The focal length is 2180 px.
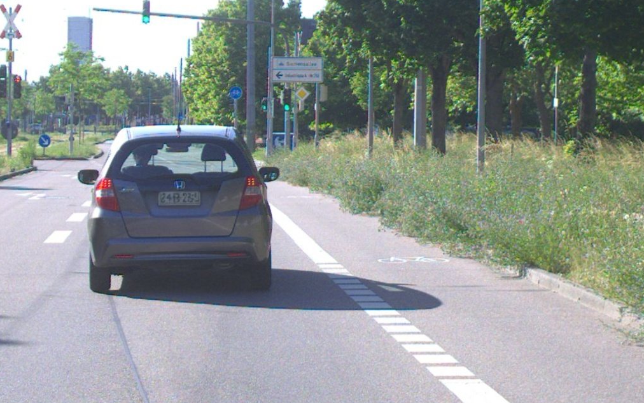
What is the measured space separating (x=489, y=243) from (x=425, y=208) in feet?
12.2

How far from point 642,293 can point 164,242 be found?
457 cm

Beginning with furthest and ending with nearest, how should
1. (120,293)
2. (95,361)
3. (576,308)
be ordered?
(120,293) → (576,308) → (95,361)

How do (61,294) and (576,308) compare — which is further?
(61,294)

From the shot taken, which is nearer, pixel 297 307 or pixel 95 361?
pixel 95 361

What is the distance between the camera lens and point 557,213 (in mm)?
20601

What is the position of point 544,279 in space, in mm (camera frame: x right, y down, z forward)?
(2137, 743, 21037)

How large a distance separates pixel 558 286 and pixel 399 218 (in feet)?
32.4

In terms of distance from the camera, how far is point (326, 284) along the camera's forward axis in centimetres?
2081

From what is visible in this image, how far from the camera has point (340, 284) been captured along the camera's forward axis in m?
20.7

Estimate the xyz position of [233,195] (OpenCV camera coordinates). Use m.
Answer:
(-0.76, -0.05, 18.86)

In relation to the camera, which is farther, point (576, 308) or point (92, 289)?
point (92, 289)

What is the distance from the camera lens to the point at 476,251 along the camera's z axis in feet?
79.6

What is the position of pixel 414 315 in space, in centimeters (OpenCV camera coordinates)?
(74, 91, 1746)

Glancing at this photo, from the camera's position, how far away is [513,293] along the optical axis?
19.4 meters

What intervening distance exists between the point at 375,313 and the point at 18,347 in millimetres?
3673

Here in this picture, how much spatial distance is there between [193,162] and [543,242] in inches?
157

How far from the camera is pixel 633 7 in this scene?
36762 millimetres

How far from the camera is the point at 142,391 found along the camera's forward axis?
12.5 metres

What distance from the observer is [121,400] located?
1215 cm

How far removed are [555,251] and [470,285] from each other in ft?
3.09

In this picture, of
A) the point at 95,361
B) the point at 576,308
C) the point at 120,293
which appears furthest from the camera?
the point at 120,293

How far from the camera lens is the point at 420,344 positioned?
1519 centimetres
